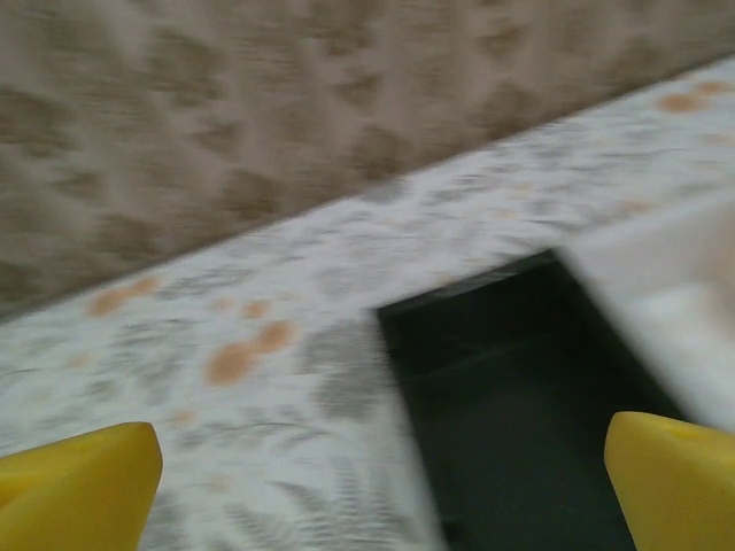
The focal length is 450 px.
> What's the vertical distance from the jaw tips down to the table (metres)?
Approximately 0.192 meters.
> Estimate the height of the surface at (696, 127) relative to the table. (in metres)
Approximately 0.000 meters.
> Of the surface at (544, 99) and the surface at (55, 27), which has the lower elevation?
The surface at (544, 99).
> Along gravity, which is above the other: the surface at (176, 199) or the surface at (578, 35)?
The surface at (578, 35).
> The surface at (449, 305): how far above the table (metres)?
Approximately 0.067 meters.
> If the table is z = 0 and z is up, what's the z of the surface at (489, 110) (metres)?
Approximately 0.029 meters.
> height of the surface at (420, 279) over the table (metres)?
Approximately 0.000 meters.
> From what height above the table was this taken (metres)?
Approximately 0.282 meters.
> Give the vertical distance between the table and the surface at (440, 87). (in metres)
Approximately 0.070 meters.
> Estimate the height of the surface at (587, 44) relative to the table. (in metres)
Approximately 0.065 meters.
